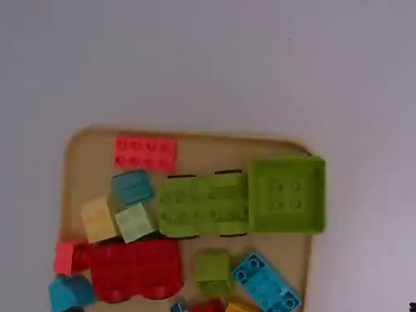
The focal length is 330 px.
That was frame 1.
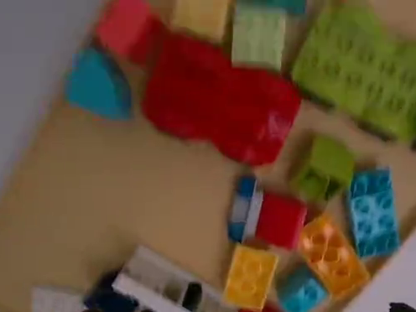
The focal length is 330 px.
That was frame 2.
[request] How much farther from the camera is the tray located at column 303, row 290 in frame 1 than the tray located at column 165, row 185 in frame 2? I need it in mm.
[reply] 71 mm
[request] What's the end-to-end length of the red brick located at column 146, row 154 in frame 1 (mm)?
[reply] ~66 mm
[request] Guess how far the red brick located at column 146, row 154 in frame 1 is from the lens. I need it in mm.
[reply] ~329 mm
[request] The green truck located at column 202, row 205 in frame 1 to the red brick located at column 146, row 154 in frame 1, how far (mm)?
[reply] ~82 mm
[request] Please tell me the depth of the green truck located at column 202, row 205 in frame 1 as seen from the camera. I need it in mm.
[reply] ~307 mm
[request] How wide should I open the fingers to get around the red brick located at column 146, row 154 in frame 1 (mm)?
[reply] ~33 mm
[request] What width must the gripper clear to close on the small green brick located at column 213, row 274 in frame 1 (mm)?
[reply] ~35 mm
